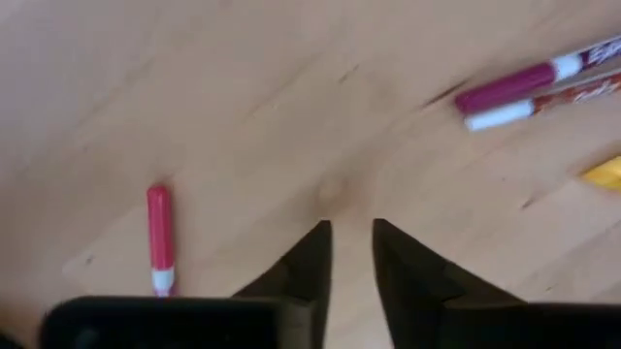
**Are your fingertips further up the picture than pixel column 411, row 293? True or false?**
True

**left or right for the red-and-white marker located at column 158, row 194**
left

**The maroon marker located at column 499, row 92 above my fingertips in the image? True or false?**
True

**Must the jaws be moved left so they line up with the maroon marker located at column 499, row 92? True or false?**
False

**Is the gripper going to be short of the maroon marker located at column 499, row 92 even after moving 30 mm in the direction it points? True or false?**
True

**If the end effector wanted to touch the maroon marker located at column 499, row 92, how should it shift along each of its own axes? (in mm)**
83 right, 42 up, 66 forward

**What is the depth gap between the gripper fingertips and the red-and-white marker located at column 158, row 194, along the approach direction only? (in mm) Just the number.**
55

